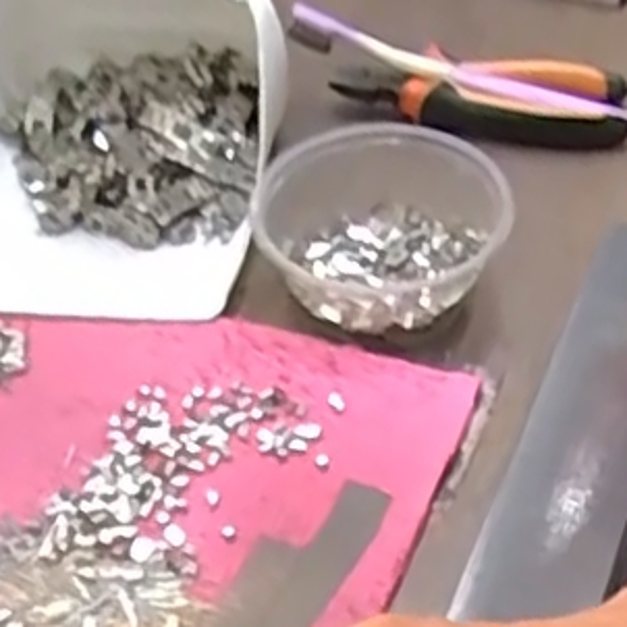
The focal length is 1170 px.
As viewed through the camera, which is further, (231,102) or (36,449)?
(231,102)

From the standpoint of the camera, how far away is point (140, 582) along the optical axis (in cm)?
41.2

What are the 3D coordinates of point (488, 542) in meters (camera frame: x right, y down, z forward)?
(0.064, 0.084, 0.422)

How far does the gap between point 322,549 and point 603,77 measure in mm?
315

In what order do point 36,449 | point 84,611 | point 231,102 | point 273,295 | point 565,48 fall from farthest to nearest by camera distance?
point 565,48
point 231,102
point 273,295
point 36,449
point 84,611

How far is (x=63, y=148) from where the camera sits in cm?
57.3

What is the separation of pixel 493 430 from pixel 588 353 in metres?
0.057

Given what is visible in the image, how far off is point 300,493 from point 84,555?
0.261ft

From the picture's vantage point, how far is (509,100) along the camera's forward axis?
597 millimetres

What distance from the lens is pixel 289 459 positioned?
0.447 metres

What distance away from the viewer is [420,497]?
432 millimetres

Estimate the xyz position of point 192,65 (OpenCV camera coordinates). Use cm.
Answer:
(-6.0, -12.3, 59.4)

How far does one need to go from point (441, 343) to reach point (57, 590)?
187mm

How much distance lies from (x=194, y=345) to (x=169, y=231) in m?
0.069

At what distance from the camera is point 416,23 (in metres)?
0.737

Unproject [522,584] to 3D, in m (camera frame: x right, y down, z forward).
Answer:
(0.074, 0.096, 0.410)

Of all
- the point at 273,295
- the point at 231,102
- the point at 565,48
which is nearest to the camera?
the point at 273,295

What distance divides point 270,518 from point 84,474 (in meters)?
0.074

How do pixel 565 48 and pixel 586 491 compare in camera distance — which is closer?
pixel 586 491

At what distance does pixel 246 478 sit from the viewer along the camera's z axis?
17.40 inches

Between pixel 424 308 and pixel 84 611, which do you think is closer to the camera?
pixel 84 611

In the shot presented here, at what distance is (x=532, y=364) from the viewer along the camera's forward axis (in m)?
0.488

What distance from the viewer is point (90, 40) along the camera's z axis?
2.009ft
